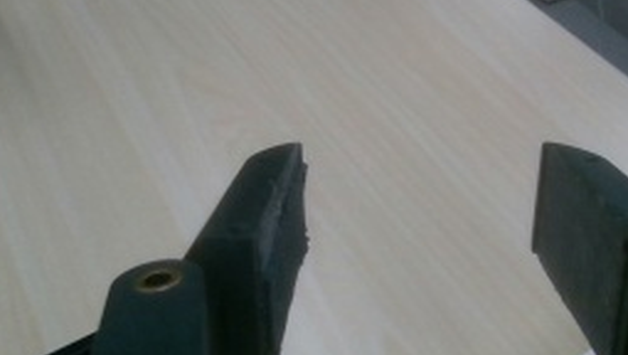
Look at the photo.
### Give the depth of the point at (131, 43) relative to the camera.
41.1 centimetres or so.

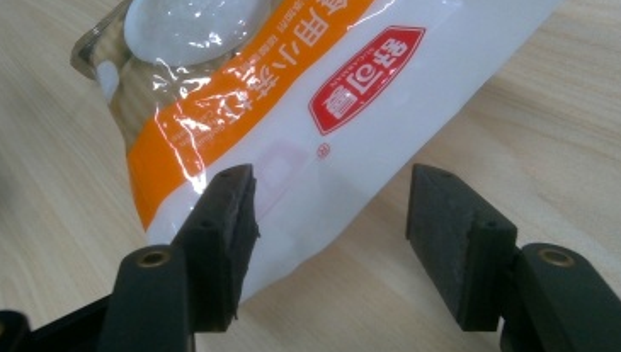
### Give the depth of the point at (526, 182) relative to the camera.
12.4 centimetres or so.

